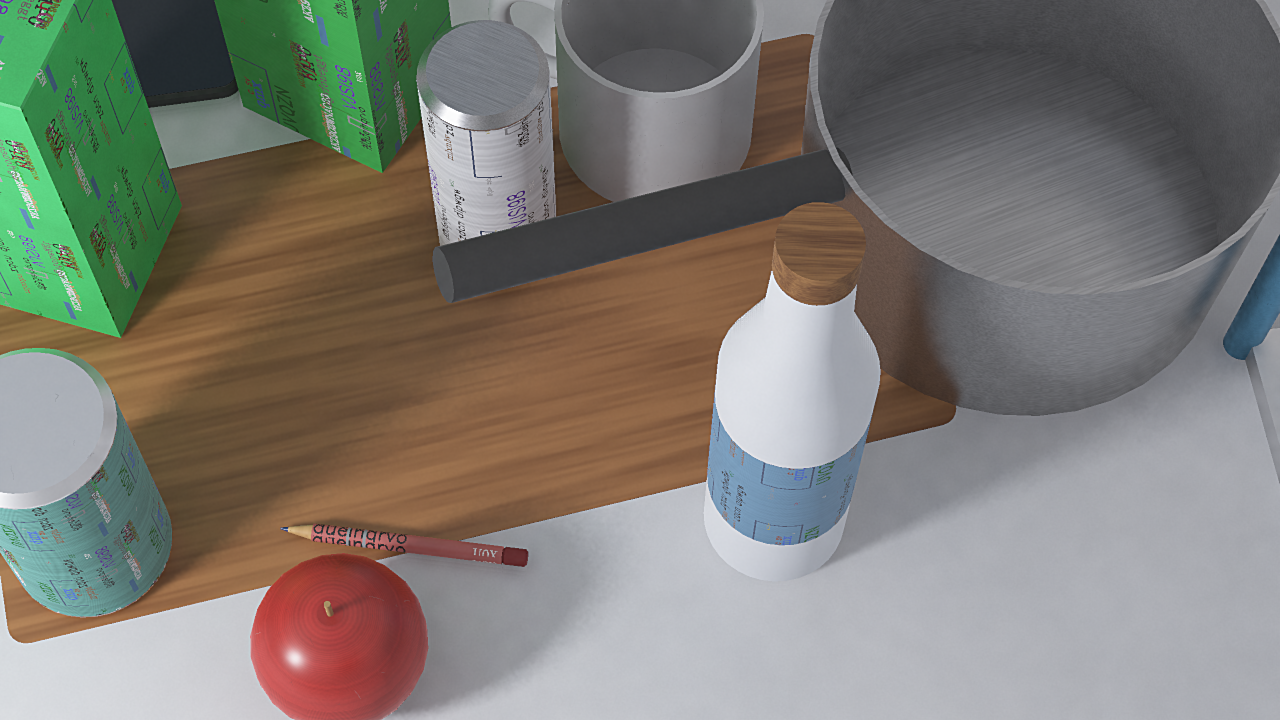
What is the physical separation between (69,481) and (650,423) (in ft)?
0.85

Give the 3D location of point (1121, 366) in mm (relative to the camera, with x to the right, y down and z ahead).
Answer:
(203, 3, 910)

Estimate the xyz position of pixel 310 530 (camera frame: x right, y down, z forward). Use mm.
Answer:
(-138, 71, 905)

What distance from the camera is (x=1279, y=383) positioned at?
3.071ft

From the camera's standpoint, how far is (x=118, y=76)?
0.87 metres

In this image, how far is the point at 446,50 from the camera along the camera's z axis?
33.97 inches

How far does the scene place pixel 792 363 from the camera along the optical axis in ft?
2.48

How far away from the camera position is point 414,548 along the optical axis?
90.3 cm

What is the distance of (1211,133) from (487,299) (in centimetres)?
33.4

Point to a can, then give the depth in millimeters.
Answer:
(487, 129), 851 millimeters

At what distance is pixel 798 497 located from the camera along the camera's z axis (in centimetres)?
82.6

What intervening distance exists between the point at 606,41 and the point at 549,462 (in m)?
0.21

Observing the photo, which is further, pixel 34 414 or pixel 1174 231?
pixel 1174 231

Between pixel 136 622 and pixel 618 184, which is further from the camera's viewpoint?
pixel 618 184

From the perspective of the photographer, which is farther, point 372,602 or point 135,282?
point 135,282

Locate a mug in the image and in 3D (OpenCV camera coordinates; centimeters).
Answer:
(656, 58), at (0.8, -14.2, 102.0)

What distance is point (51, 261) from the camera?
2.961 ft

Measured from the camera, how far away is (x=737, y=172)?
2.807 feet

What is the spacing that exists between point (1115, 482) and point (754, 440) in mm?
213
